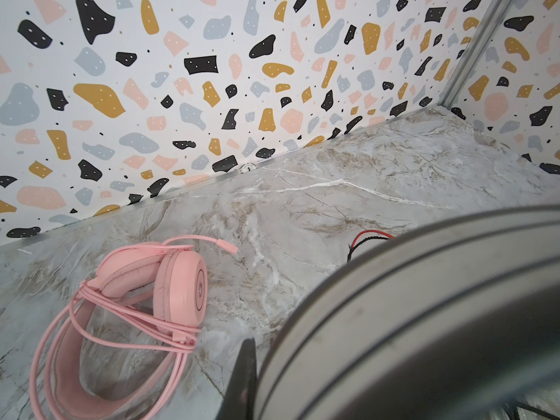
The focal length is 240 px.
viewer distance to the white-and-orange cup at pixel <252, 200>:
no white-and-orange cup visible
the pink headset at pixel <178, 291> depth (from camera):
0.266 m
